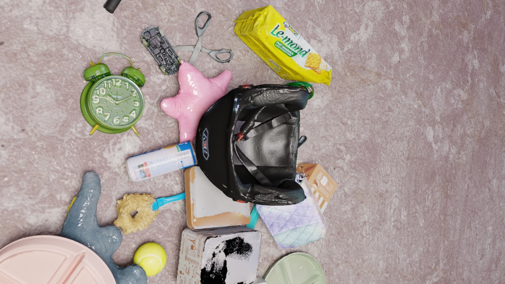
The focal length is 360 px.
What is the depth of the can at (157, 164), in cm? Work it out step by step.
Edge pixels: (127, 171), (194, 152)
Actual span ≈ 14.0 cm
Apparent span = √((194 - 127)² + (171 - 152)²) = 70 px
Depth = focal length · actual span / apparent span = 360 · 14.0 / 70 = 72.0 cm
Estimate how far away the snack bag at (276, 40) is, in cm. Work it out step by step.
Edge pixels: (251, 9), (327, 85)
Actual span ≈ 25.5 cm
Apparent span = √((327 - 251)² + (85 - 9)²) = 107 px
Depth = focal length · actual span / apparent span = 360 · 25.5 / 107 = 85.8 cm
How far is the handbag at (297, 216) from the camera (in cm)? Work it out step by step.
Edge pixels: (296, 173), (326, 232)
Actual span ≈ 15.9 cm
Apparent span = √((326 - 296)² + (232 - 173)²) = 66 px
Depth = focal length · actual span / apparent span = 360 · 15.9 / 66 = 86.7 cm
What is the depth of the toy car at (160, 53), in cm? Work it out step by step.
Edge pixels: (145, 28), (176, 72)
Actual span ≈ 11.3 cm
Apparent span = √((176 - 145)² + (72 - 28)²) = 54 px
Depth = focal length · actual span / apparent span = 360 · 11.3 / 54 = 75.3 cm
